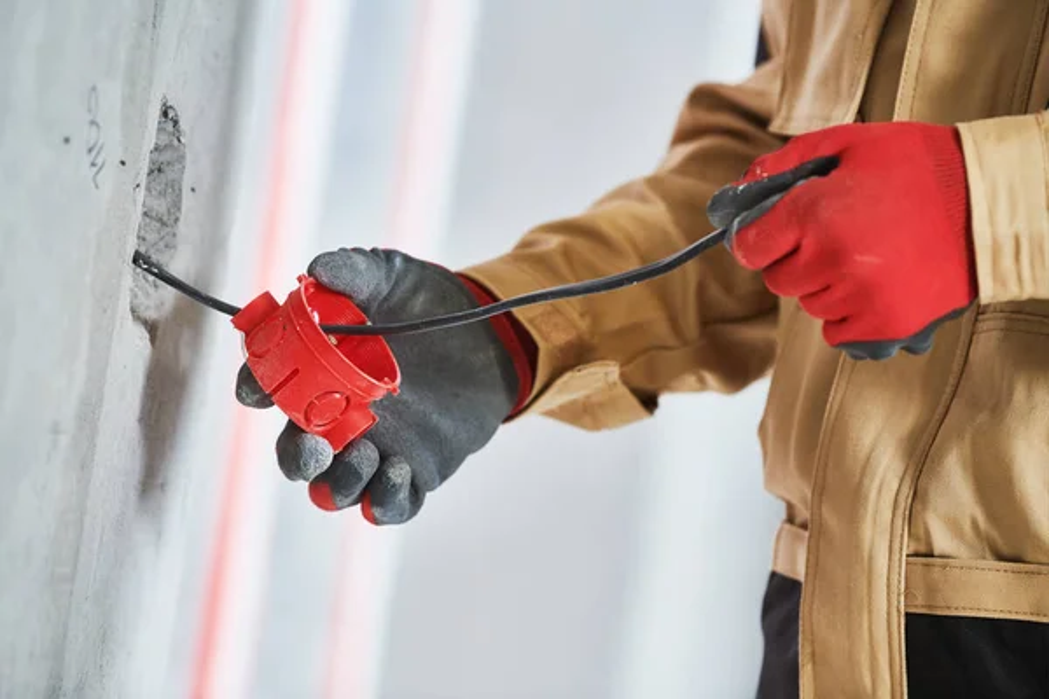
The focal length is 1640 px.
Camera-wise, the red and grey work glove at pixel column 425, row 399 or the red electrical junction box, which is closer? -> the red electrical junction box
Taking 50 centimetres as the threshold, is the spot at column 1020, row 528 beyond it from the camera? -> yes
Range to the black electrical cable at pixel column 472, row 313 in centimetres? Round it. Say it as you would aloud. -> ninety-seven centimetres
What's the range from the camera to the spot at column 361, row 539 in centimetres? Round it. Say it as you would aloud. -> one hundred fifty-nine centimetres
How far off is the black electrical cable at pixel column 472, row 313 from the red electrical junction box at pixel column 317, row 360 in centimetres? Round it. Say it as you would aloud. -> ten centimetres
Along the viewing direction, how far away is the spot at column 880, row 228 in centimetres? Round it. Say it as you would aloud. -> ninety centimetres
